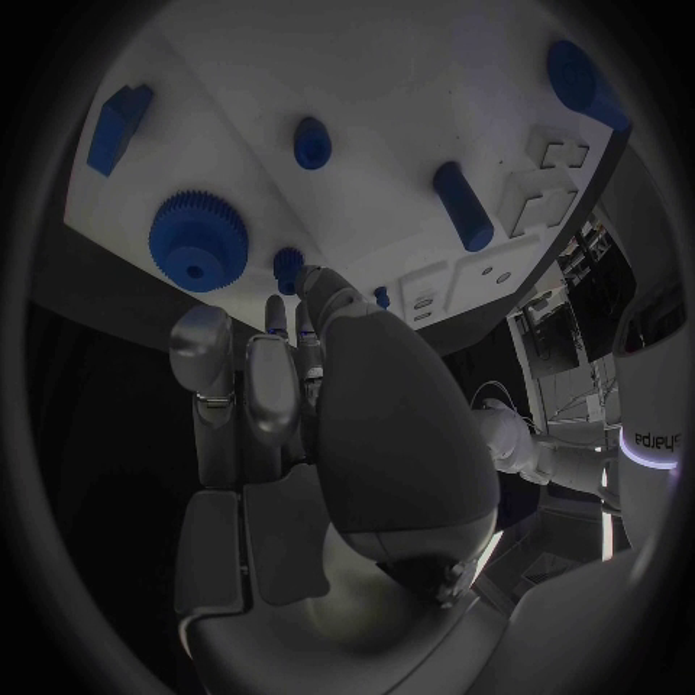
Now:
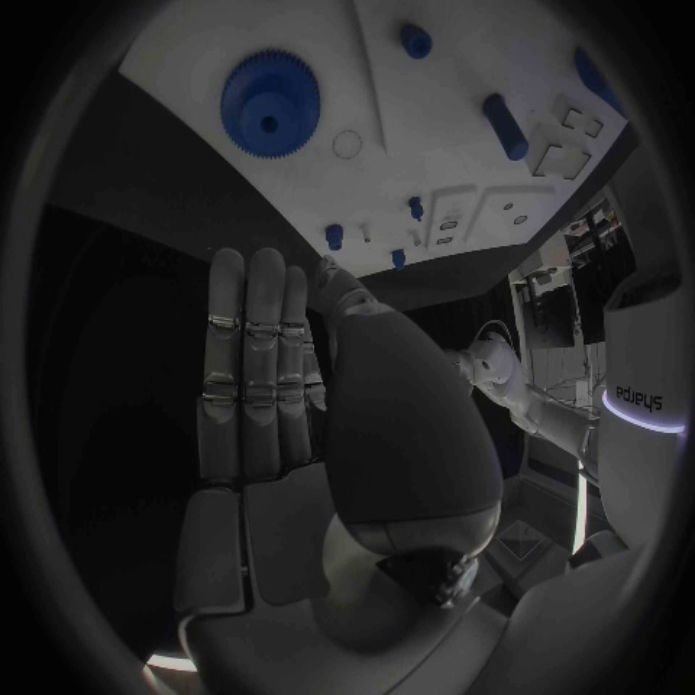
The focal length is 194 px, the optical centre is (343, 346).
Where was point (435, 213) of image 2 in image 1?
[405, 297]
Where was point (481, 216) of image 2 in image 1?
[458, 287]
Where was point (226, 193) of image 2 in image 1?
[188, 311]
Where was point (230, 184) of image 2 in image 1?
[189, 305]
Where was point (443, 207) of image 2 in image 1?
[413, 291]
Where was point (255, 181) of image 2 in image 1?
[210, 302]
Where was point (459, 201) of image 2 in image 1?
[429, 282]
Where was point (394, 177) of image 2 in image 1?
[350, 276]
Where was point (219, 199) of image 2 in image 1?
[183, 316]
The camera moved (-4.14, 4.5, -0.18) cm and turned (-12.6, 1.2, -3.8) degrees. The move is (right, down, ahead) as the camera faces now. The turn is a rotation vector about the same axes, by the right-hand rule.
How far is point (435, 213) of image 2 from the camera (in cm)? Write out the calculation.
In image 1: (405, 297)
Lens distortion: too large to triangulate
Estimated depth ≈ 19.6 cm
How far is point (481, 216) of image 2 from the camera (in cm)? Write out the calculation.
In image 1: (458, 287)
Lens distortion: too large to triangulate
Estimated depth ≈ 19.5 cm
